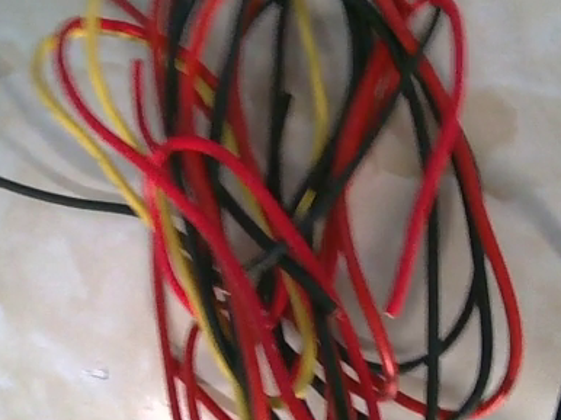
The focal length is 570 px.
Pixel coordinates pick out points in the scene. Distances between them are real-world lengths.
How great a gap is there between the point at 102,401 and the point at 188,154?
0.095 metres

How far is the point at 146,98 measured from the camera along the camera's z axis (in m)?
0.181

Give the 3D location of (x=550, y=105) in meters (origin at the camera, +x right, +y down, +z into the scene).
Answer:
(0.069, -0.027, 0.146)

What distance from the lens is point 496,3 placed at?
0.497ft

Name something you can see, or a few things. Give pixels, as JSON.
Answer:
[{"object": "cables", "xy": [289, 218]}]

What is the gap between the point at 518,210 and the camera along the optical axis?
0.148 metres

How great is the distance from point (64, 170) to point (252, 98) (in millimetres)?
68

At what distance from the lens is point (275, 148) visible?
6.47 inches

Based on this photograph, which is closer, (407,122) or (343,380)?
(343,380)

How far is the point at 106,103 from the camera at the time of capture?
0.590 ft

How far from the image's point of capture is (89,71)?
0.179 meters

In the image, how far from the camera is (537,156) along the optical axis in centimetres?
14.7

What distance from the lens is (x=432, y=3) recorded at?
14.9 cm

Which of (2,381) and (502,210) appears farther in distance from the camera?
(2,381)

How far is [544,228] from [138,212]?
0.376 feet

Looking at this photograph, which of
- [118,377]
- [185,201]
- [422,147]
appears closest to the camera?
[185,201]

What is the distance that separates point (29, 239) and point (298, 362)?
0.338 ft

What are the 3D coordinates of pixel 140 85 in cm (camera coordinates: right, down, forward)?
(-4.3, -3.9, 18.0)
